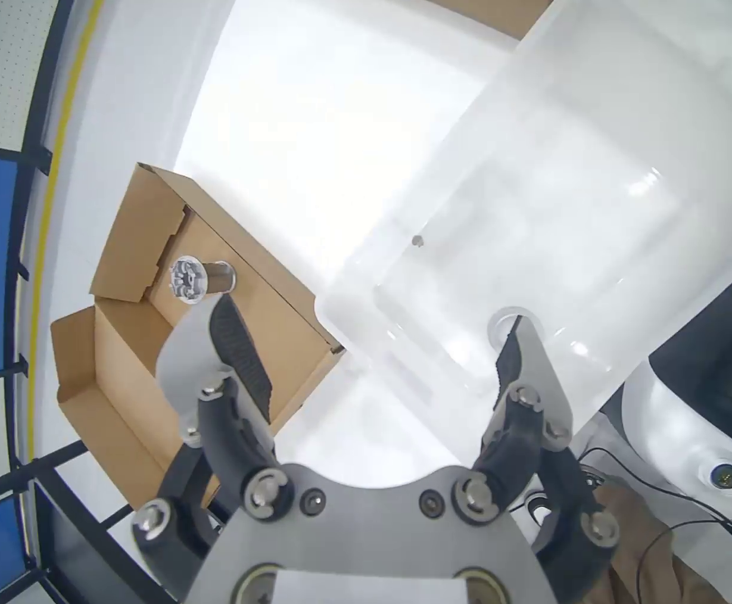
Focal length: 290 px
If I'm looking through this camera, how far away is the tray at [548, 184]? (in m) A rough figure will do. -> 0.26
Looking at this photo, what's the depth of pixel [120, 364]? (in m) A rough figure will do. -> 0.39
Tell me how far into the scene pixel [94, 248] sits, measured from the camera. (in m) A rough figure will do. -> 1.19
Relative to pixel [581, 39], how far back does pixel [133, 412] sit? (in m) A rough figure will do. -> 0.19
Kindly provide the distance between pixel [94, 248] and the tray at [548, 184]. (in m) A rough figure will do. -> 1.68
Now determine: pixel [149, 388] or pixel [84, 201], which is farther from the camera? -> pixel [84, 201]
